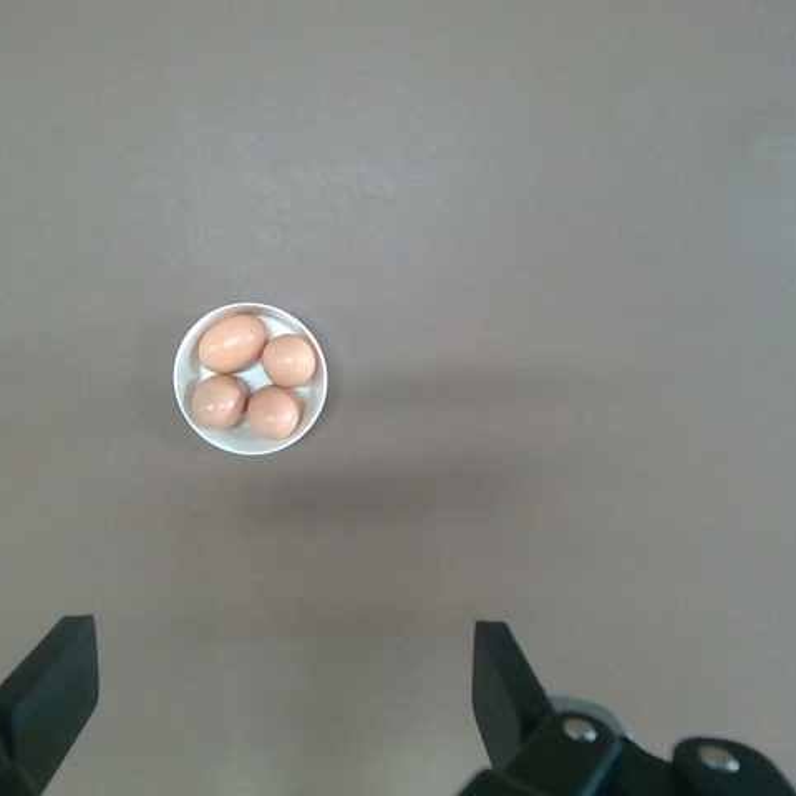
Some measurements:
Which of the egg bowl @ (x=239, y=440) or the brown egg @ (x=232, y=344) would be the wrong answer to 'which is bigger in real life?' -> The brown egg.
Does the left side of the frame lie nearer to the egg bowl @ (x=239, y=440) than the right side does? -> Yes.
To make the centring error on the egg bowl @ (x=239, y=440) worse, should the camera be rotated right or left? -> Right.
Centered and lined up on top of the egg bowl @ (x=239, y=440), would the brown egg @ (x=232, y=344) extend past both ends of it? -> No.
